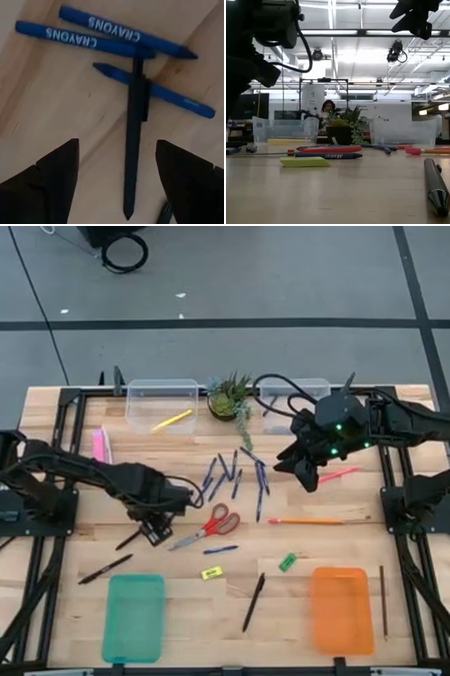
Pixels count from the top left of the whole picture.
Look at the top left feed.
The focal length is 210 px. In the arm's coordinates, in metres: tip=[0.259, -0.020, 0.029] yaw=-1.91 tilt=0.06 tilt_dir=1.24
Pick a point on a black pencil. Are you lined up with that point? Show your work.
Black pencil: pixel (134, 133)
Spot straight below the gripper: (119, 119)
Gap right in the picture: about 0.012 m
Gap up in the picture: about -0.009 m
Picture right, in the arm's axes = (cos(yaw), sin(yaw)) = (cos(-1.91), sin(-1.91)) = (-0.333, -0.943)
Picture up, in the arm's axes = (-sin(yaw), cos(yaw)) = (0.943, -0.333)
Move = gap right * picture right + gap up * picture up = 0.012 * (-0.333, -0.943) + (-0.009) * (0.943, -0.333) = (-0.012, -0.008) m
Goal = tip + move = (0.259, -0.020) + (-0.012, -0.008) = (0.247, -0.028) m
Length of the move = sqrt((-0.012)^2 + (-0.008)^2) = 0.014 m
Lined up (within 0.02 m)? 0.014 < 0.02, so yes
